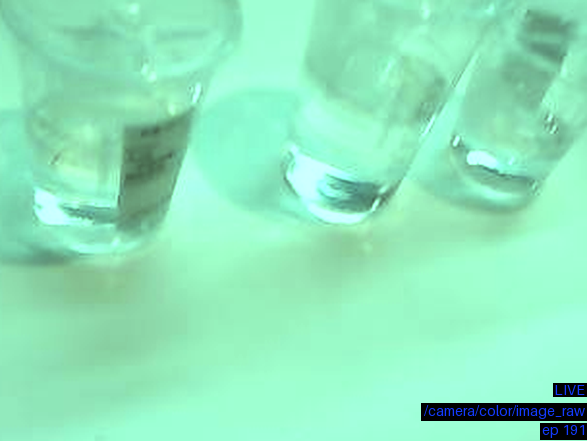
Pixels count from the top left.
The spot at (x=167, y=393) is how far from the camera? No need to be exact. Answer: Roughly 378 mm
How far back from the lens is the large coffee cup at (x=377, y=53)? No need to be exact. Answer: Roughly 375 mm
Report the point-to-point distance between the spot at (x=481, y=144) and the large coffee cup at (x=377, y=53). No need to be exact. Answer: Roughly 127 mm
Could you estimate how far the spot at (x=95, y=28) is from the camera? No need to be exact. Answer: Roughly 330 mm
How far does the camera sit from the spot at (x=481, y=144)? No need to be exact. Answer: Roughly 478 mm
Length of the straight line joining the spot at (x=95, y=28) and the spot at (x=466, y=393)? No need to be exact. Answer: Roughly 233 mm
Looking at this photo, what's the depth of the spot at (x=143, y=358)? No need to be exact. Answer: Roughly 386 mm
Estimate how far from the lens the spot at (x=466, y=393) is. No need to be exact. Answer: Roughly 412 mm
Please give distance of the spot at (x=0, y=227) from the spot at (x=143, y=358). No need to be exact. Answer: Roughly 95 mm
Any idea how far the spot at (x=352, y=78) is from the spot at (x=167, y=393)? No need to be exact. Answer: Roughly 158 mm
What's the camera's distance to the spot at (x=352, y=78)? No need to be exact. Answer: Roughly 390 mm
